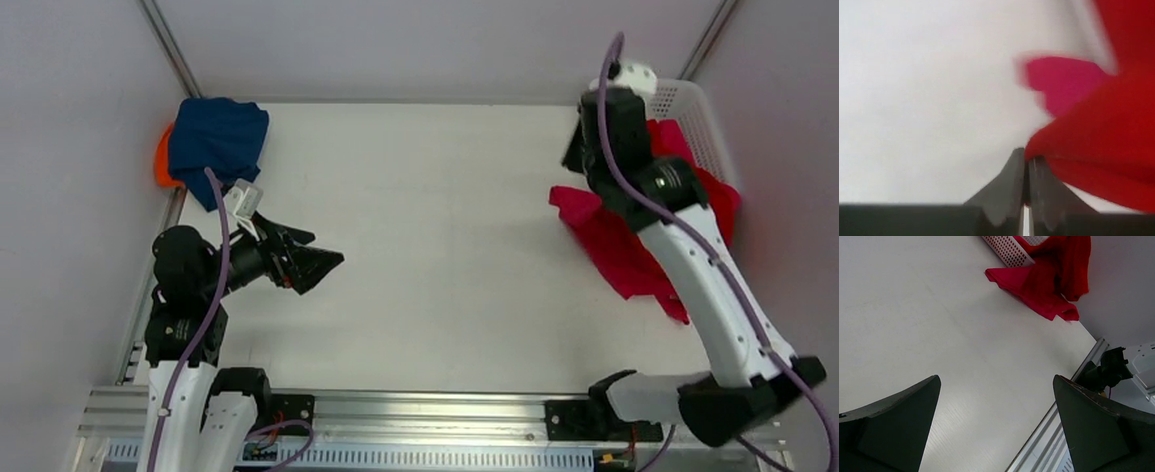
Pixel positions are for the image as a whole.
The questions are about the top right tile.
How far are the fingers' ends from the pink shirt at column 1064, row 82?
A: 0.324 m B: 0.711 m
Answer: A
